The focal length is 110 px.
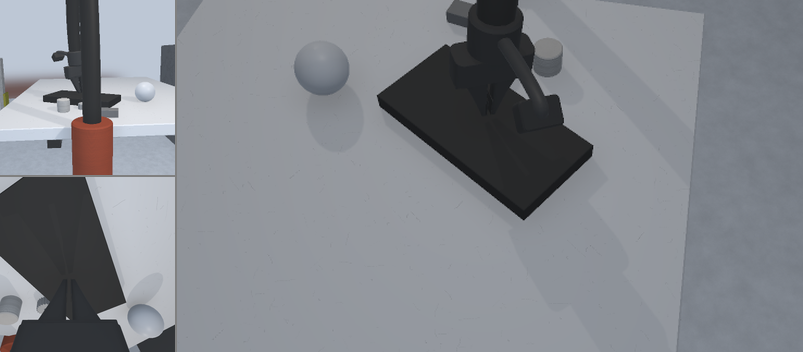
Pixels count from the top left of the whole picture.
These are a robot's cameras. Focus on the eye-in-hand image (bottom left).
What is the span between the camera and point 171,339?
4.288 feet

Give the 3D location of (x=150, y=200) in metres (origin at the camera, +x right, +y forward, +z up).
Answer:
(0.073, 0.151, 0.077)

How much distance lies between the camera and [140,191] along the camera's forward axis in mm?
141

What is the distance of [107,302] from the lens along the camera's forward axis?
0.719ft

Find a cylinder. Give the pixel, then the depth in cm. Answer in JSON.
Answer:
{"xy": [8, 310], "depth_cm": 15.3}

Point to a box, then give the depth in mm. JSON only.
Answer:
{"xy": [51, 238], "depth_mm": 118}

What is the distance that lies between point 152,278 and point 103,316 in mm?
146

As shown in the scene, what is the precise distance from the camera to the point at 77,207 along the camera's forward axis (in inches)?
4.25

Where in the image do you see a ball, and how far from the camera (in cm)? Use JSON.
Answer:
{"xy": [145, 321], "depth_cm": 24.5}

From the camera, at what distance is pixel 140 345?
1.466m

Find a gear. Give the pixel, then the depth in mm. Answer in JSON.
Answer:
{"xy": [42, 305], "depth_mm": 187}

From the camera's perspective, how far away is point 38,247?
119mm

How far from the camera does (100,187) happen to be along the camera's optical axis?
0.125 metres

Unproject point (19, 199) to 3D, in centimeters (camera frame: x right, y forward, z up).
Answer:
(-6.0, 8.9, 5.8)

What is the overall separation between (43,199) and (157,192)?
0.132m

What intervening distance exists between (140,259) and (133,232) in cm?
5.7

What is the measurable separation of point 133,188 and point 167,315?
37.9cm

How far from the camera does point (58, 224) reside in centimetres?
11.2
